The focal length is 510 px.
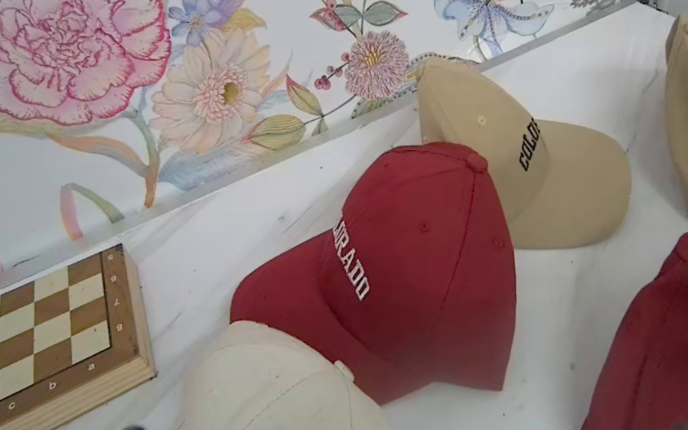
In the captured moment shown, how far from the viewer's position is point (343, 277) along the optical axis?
14.83 inches

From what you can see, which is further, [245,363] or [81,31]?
[81,31]

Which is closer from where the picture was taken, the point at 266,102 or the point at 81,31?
the point at 81,31

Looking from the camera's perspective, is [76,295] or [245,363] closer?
[245,363]

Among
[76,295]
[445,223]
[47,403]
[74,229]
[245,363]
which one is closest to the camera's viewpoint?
[245,363]

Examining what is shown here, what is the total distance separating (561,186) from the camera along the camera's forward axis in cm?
45.2

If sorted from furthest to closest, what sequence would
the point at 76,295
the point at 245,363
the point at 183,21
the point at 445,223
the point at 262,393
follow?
1. the point at 183,21
2. the point at 76,295
3. the point at 445,223
4. the point at 245,363
5. the point at 262,393

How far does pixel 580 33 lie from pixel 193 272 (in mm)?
567

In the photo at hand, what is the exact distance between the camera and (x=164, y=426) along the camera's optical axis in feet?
1.297

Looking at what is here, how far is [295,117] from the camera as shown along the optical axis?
1.985ft

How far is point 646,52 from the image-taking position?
1.998ft

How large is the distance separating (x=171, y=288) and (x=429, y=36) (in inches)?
16.07

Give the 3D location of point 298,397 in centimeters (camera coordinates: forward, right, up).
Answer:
(28.5, -2.1, -8.8)

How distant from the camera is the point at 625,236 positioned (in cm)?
42.8

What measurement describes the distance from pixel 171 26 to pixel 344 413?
37.7cm

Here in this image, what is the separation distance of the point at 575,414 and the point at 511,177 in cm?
17.8

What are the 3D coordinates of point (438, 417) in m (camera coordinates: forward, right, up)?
(0.361, 0.067, -0.129)

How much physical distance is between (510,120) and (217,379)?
0.954ft

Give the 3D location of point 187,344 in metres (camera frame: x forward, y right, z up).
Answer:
(0.437, -0.120, -0.093)

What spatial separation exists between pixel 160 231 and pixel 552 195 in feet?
1.220

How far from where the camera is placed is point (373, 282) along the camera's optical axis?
357mm

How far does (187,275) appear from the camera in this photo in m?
0.486

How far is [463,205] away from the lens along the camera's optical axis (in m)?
0.353
